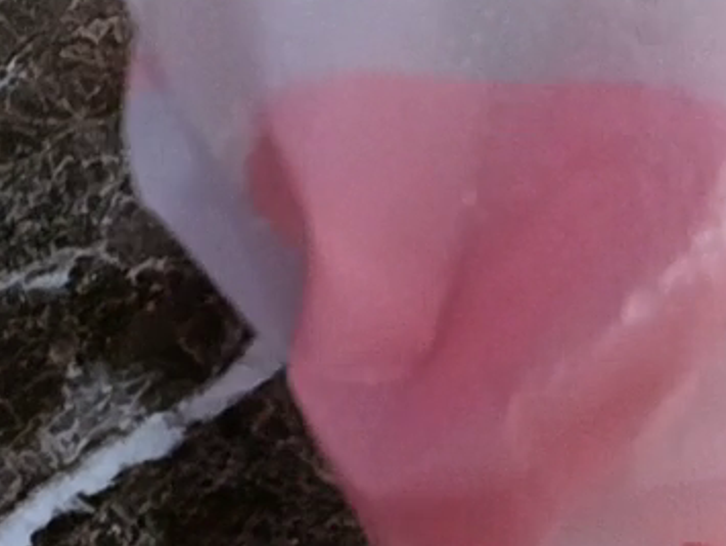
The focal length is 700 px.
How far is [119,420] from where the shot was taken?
0.093 m

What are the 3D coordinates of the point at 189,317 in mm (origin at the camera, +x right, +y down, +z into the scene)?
(-24, 6, 96)

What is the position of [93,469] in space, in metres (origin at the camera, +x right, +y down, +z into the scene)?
(-0.038, 0.028, 0.091)

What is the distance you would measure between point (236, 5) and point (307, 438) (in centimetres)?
6.5

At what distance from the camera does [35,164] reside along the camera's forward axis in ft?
0.285

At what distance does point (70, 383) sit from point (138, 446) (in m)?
0.013

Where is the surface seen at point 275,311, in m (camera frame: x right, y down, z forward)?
(-0.013, 0.006, 0.100)

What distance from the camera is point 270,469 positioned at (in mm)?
102

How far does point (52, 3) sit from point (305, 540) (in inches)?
3.45

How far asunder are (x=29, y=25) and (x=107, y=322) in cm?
4.2

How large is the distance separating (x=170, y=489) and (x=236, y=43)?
64mm

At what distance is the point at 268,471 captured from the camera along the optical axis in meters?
0.102

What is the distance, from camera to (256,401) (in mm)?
101

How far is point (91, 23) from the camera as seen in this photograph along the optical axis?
8.9 centimetres

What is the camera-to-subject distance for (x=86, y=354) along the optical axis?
0.091 meters

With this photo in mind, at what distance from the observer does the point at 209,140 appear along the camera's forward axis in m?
0.095

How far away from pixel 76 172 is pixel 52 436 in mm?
36

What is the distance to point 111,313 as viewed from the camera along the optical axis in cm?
9.2
